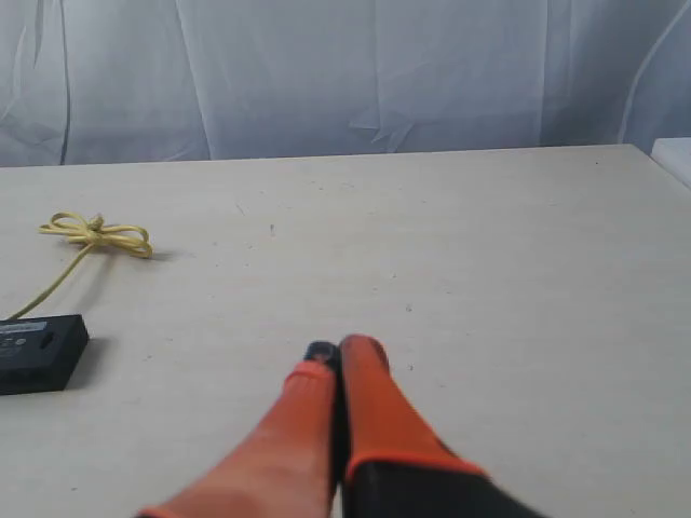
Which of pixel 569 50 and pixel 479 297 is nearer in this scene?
pixel 479 297

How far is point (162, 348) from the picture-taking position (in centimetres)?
40.7

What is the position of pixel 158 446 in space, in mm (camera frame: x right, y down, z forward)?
(-115, 130, 333)

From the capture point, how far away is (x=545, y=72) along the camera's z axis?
715mm

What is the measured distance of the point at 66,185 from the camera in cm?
66.7

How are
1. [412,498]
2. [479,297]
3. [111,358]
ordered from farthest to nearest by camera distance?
1. [479,297]
2. [111,358]
3. [412,498]

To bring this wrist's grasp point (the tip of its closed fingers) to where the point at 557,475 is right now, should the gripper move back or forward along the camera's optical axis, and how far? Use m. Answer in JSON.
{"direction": "forward", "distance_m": 0.186}

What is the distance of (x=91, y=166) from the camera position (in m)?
0.712

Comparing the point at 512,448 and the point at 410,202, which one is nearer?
the point at 512,448

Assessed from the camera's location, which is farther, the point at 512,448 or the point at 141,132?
the point at 141,132

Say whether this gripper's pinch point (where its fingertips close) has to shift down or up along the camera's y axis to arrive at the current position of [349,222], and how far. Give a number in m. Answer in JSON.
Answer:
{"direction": "up", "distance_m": 0.047}

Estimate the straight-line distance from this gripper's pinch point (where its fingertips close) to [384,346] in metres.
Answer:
0.286

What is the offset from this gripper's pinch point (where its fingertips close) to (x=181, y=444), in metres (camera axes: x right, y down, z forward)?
(-0.100, 0.097, 0.214)

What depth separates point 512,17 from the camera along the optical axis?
2.228 feet

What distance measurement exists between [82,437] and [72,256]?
234 millimetres

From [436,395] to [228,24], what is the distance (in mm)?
551

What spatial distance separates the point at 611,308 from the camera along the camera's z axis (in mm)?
427

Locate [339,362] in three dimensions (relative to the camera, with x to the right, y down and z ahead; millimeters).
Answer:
(-1, 24, 103)

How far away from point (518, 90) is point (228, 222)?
436 millimetres

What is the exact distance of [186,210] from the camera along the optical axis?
59.7 cm

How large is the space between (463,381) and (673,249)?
26.4 cm

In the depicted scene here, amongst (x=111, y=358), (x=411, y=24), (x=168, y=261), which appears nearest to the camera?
(x=111, y=358)

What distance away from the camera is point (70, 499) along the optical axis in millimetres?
305

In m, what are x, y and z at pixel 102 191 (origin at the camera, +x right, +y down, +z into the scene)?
(-0.291, -0.055, 0.645)

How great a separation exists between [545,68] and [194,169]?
1.581ft

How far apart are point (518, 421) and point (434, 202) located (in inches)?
11.63

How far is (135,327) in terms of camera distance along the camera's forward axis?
42.9 cm
